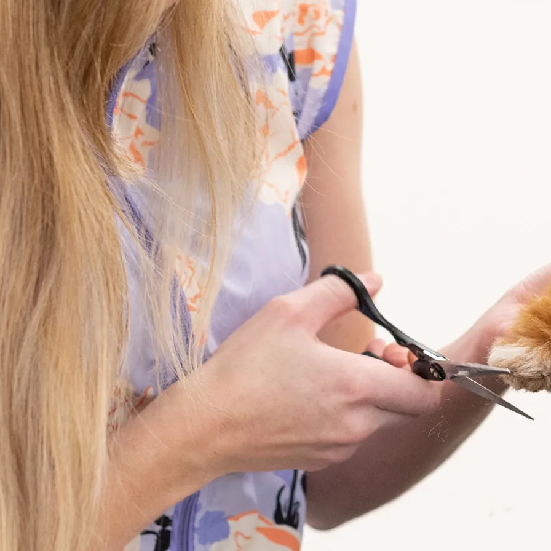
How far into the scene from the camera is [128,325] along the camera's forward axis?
2.69ft

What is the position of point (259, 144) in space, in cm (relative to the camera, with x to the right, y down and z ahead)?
(-1, -10, 92)

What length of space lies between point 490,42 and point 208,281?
809mm

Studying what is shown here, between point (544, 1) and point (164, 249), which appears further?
point (544, 1)

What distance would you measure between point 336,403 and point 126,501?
0.14 m

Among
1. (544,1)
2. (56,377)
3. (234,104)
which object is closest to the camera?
(56,377)

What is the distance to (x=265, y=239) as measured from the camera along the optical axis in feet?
2.99

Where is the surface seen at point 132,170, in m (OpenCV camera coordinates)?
(-0.10, -0.07, 0.85)

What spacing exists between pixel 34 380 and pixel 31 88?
0.17 meters

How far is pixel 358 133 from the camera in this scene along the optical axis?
3.42 ft

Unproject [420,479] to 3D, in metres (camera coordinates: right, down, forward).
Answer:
(0.12, 0.16, 1.03)

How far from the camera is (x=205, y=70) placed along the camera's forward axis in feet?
2.87

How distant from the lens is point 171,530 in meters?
0.86

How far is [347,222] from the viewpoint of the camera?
3.44 ft

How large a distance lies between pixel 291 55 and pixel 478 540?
82 cm

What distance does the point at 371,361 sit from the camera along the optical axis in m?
0.83

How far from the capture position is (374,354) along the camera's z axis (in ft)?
3.17

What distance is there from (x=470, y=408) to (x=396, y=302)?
572mm

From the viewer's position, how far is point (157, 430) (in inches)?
31.2

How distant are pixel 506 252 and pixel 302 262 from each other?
0.66 metres

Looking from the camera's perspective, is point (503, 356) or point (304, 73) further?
point (304, 73)

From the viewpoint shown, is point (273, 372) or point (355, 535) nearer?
point (273, 372)

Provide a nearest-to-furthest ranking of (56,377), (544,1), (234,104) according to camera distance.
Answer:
1. (56,377)
2. (234,104)
3. (544,1)
